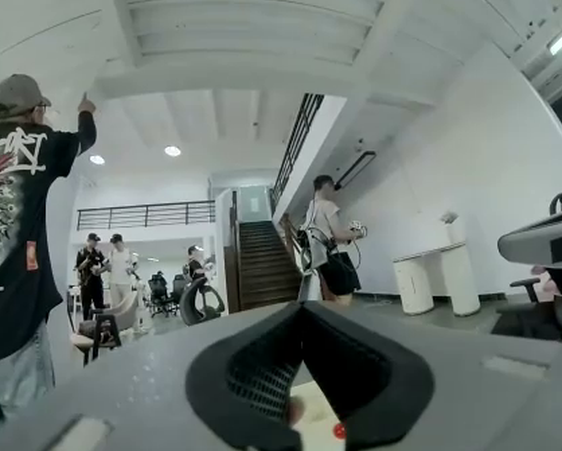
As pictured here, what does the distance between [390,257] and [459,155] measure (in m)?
1.988

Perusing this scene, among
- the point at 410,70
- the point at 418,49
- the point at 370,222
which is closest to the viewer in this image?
the point at 418,49

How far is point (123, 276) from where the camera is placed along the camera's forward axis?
3177 mm

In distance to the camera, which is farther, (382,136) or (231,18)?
(382,136)

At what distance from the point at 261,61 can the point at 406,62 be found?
1.517 m

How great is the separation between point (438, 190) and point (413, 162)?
59.9cm

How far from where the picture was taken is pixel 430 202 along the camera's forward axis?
2.286 m

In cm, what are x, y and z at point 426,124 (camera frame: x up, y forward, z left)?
(132.1, 210.7, -195.0)

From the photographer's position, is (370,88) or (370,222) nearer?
(370,88)

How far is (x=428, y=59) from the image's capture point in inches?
55.04

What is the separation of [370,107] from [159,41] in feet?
7.888

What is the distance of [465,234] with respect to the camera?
71.80 inches

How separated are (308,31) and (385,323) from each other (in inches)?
79.78

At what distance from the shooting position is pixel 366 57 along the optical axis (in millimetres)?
1375

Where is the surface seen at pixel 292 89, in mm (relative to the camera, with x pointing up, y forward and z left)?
(1239, 1603, -90)

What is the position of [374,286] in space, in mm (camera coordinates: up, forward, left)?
(-1228, 3712, -1818)

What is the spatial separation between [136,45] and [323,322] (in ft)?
6.956

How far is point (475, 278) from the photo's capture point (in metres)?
1.718

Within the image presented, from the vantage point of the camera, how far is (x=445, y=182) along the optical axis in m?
2.015

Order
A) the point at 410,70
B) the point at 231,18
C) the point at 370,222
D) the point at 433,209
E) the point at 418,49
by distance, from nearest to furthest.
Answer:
the point at 231,18 < the point at 418,49 < the point at 410,70 < the point at 433,209 < the point at 370,222

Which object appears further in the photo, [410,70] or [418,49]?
[410,70]

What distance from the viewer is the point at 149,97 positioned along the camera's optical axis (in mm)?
2732

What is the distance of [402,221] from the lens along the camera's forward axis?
2845 millimetres
